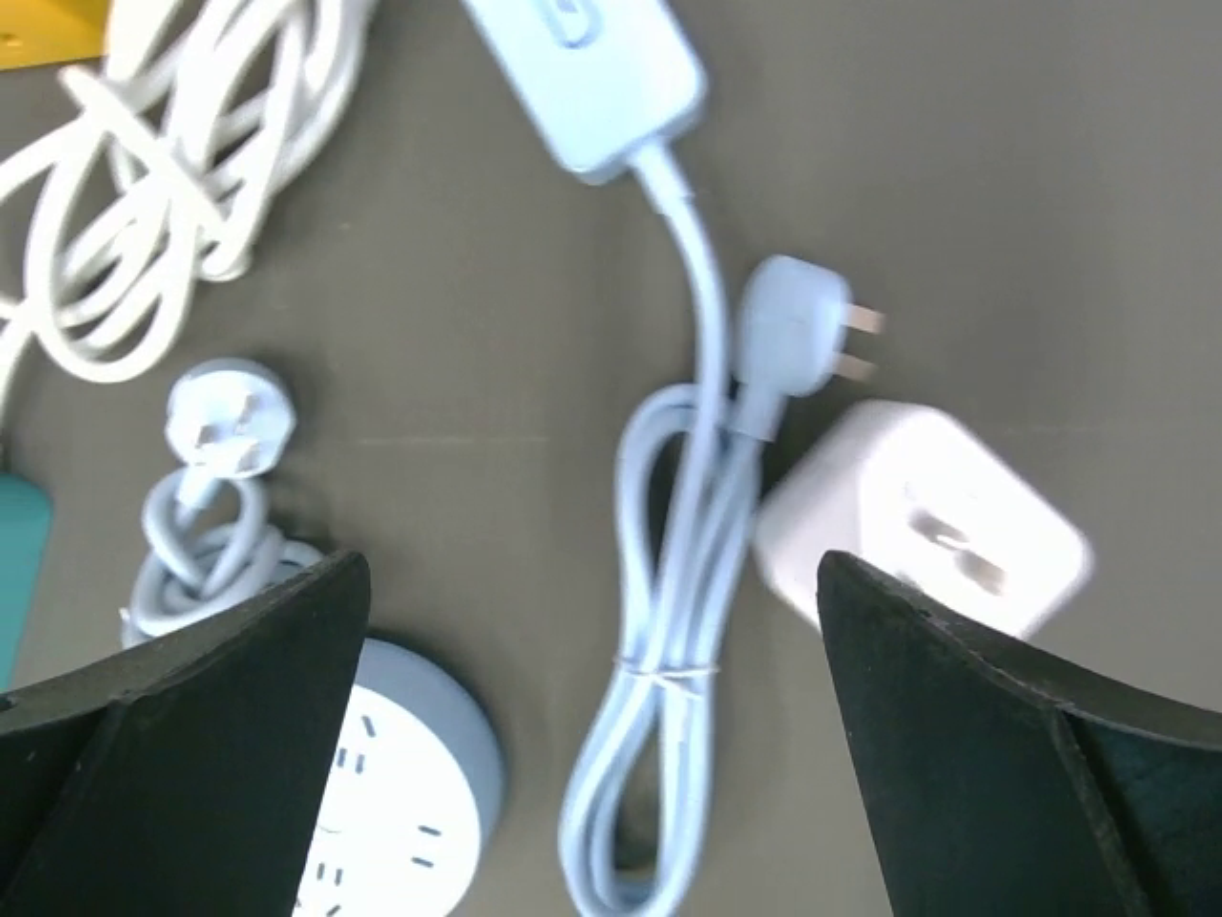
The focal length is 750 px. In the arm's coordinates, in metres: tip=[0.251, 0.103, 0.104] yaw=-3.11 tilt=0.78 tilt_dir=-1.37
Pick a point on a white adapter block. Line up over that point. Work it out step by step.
White adapter block: pixel (928, 524)
Spot straight below the gripper: (640, 505)
Offset right in the image ≈ 0.073 m
Offset up in the image ≈ 0.004 m
Image right, in the arm's axes = (cos(yaw), sin(yaw)) = (cos(-3.11), sin(-3.11)) = (-1.000, -0.032)
Image up, in the arm's axes = (-sin(yaw), cos(yaw)) = (0.032, -1.000)
Move = offset right · image right + offset up · image up = 0.073 · (-1.000, -0.032) + 0.004 · (0.032, -1.000) = (-0.073, -0.006) m
New position = tip + move = (0.251, 0.103) + (-0.073, -0.006) = (0.178, 0.097) m
Length of the move = √((-0.073)² + (-0.006)²) = 0.073 m
Lined up before moving (within 0.02 m)? 0.073 ≥ 0.02, so no
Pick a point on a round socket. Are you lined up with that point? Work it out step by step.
Round socket: pixel (411, 784)
Spot straight below the gripper: (640, 505)
Offset right in the image ≈ -0.071 m
Offset up in the image ≈ -0.090 m
Image right, in the arm's axes = (cos(yaw), sin(yaw)) = (cos(-3.11), sin(-3.11)) = (-1.000, -0.032)
Image up, in the arm's axes = (-sin(yaw), cos(yaw)) = (0.032, -1.000)
Move = offset right · image right + offset up · image up = -0.071 · (-1.000, -0.032) + (-0.090) · (0.032, -1.000) = (0.068, 0.092) m
New position = tip + move = (0.251, 0.103) + (0.068, 0.092) = (0.319, 0.195) m
Length of the move = √(0.068² + 0.092²) = 0.114 m
Lined up (within 0.02 m)? 0.114 ≥ 0.02, so no
